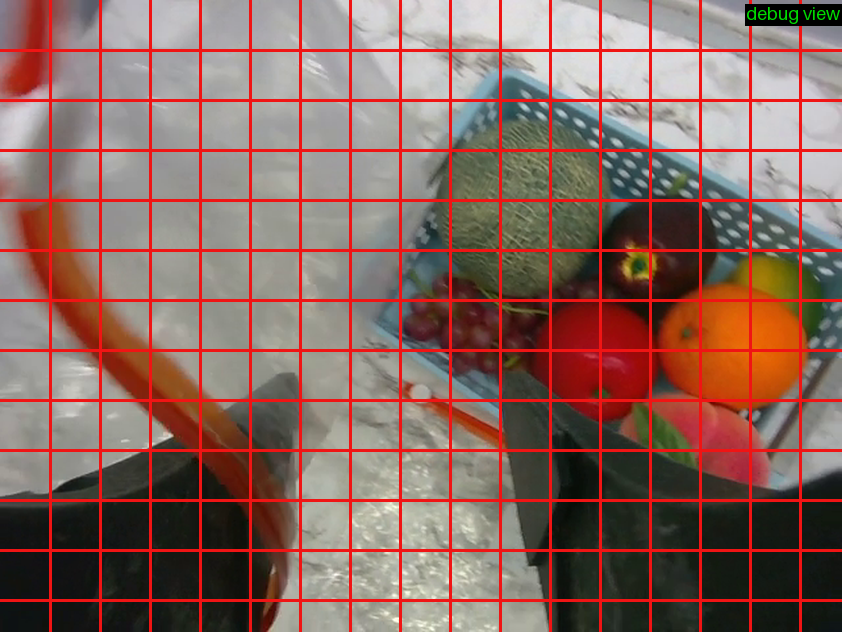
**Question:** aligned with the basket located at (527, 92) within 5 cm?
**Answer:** No

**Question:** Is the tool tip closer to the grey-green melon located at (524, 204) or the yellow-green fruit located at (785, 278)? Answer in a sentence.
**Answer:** It's the grey-green melon that's closer.

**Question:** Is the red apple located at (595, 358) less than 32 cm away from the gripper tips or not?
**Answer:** Yes

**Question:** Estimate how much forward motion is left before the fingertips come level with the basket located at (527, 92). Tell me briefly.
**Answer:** Roughly 27.9 cm.

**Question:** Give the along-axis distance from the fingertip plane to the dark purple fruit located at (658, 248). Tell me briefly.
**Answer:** Close to 14.5 cm.

